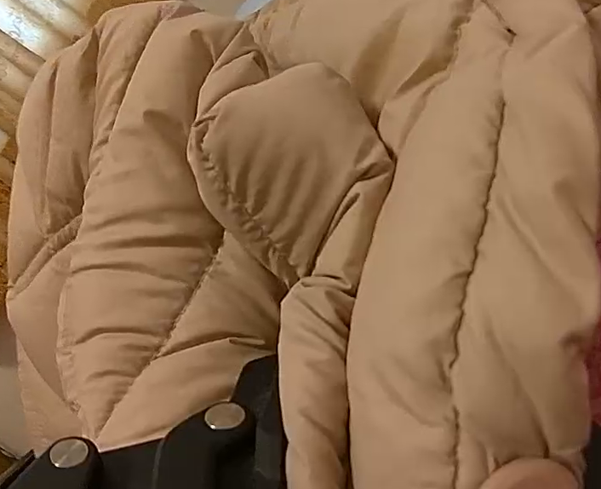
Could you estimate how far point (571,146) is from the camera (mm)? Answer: 59 mm
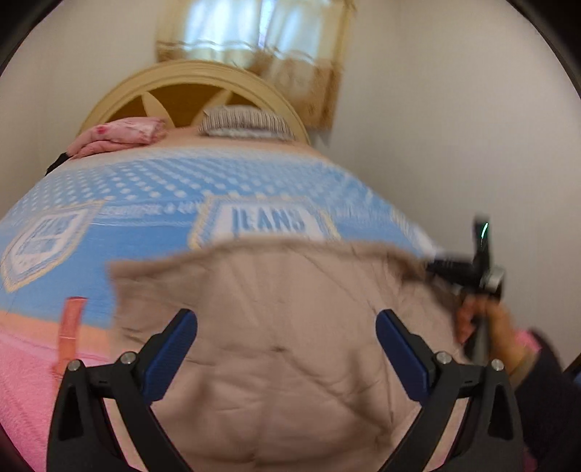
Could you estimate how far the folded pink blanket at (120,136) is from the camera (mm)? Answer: 800 mm
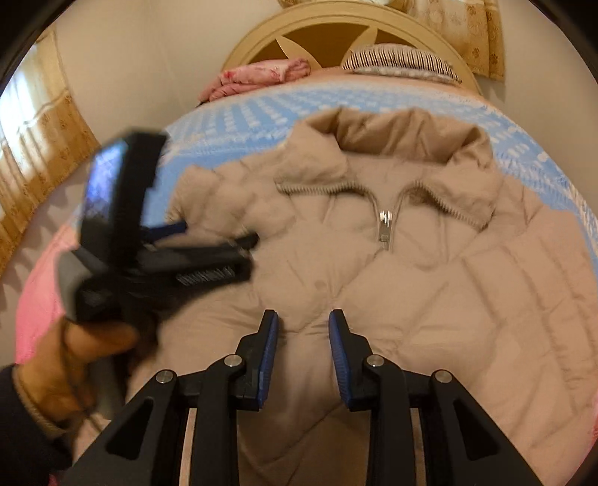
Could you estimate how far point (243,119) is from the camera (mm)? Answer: 531 mm
